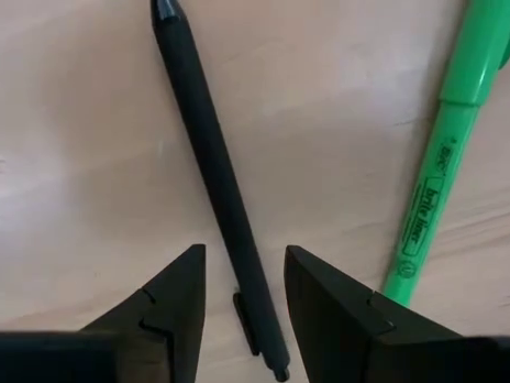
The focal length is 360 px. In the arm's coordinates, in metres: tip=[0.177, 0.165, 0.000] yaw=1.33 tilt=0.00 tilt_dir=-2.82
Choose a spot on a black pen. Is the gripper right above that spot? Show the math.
Black pen: at (217, 181)
Spot straight below the gripper: (248, 244)
Error right in the picture ≈ -0.011 m
Error up in the picture ≈ 0.023 m
Picture right, in the arm's axes = (cos(yaw), sin(yaw)) = (cos(1.33), sin(1.33)) = (0.238, 0.971)
Picture up, in the arm's axes = (-sin(yaw), cos(yaw)) = (-0.971, 0.238)
Move = error right · picture right + error up · picture up = -0.011 · (0.238, 0.971) + 0.023 · (-0.971, 0.238) = (-0.025, -0.005) m
Target = tip + move = (0.177, 0.165) + (-0.025, -0.005) = (0.152, 0.160) m
Distance to move = √((-0.025)² + (-0.005)²) = 0.025 m
Lined up (within 0.02 m)? 0.025 ≥ 0.02, so no
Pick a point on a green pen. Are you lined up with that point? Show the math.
Green pen: at (446, 165)
Spot straight below the gripper: (248, 244)
Error right in the picture ≈ 0.058 m
Error up in the picture ≈ 0.030 m
Picture right, in the arm's axes = (cos(yaw), sin(yaw)) = (cos(1.33), sin(1.33)) = (0.238, 0.971)
Picture up, in the arm's axes = (-sin(yaw), cos(yaw)) = (-0.971, 0.238)
Move = error right · picture right + error up · picture up = 0.058 · (0.238, 0.971) + 0.030 · (-0.971, 0.238) = (-0.015, 0.063) m
Target = tip + move = (0.177, 0.165) + (-0.015, 0.063) = (0.162, 0.228) m
Distance to move = √((-0.015)² + 0.063²) = 0.065 m
Lined up (within 0.02 m)? 0.065 ≥ 0.02, so no
